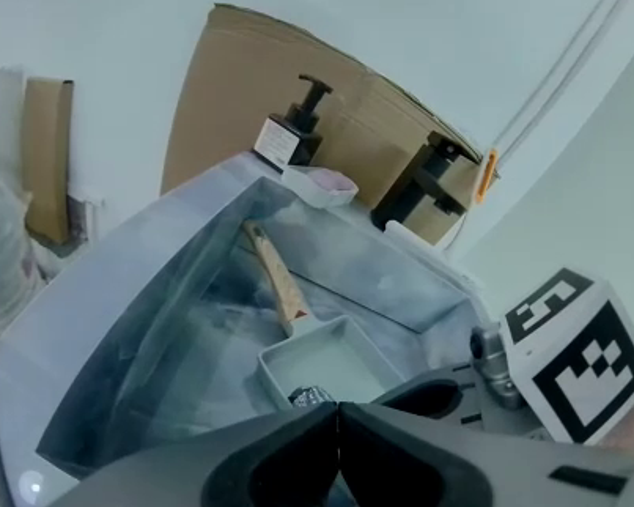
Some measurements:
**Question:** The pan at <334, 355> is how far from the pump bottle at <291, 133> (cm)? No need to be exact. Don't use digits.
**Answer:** thirty-two centimetres

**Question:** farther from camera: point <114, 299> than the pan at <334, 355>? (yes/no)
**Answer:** no

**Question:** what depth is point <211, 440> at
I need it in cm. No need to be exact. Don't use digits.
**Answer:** six centimetres

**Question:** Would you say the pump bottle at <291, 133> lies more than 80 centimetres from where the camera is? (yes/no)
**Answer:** no

